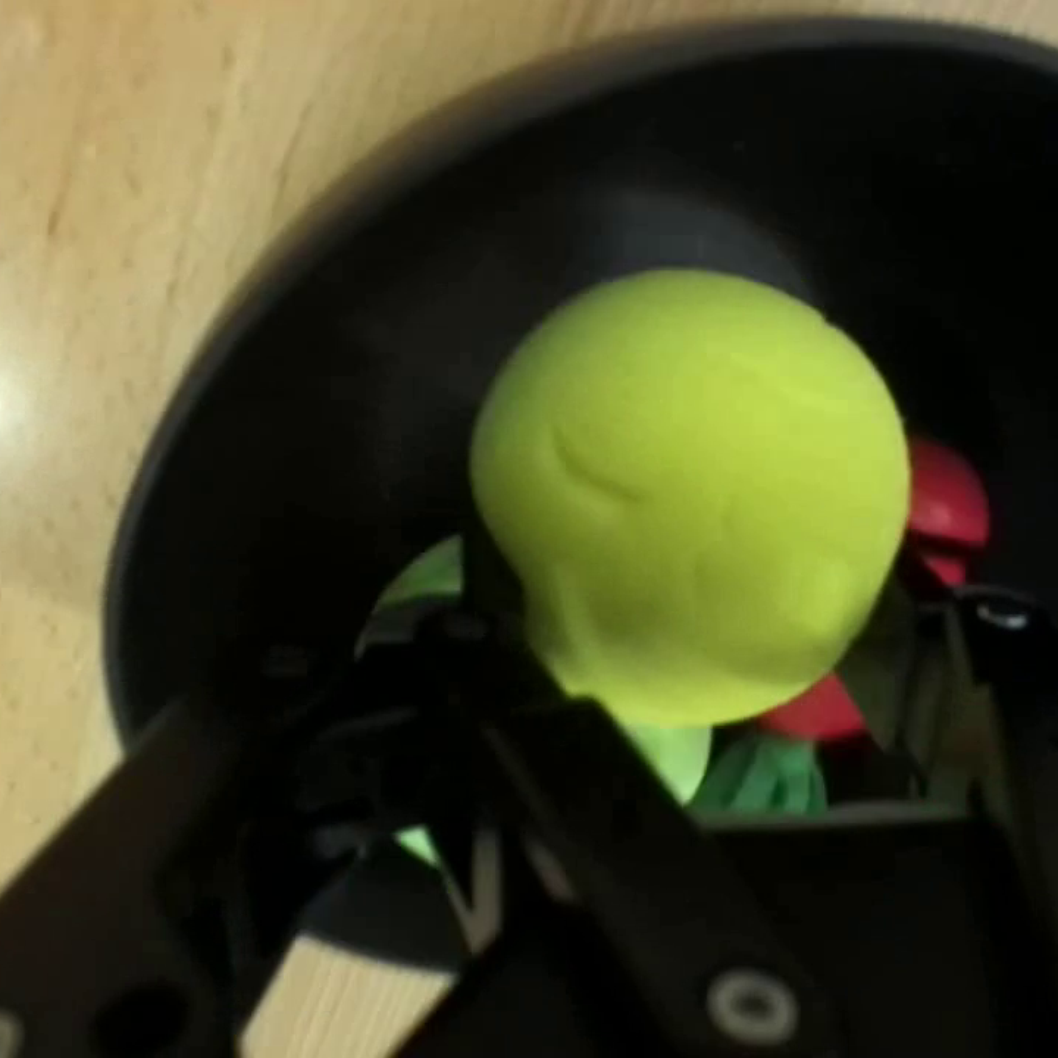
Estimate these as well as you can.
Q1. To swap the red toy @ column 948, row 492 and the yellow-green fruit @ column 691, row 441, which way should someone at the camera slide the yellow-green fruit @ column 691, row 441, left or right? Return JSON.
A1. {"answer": "right"}

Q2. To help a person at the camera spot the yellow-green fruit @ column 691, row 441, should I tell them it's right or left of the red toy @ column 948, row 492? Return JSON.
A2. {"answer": "left"}

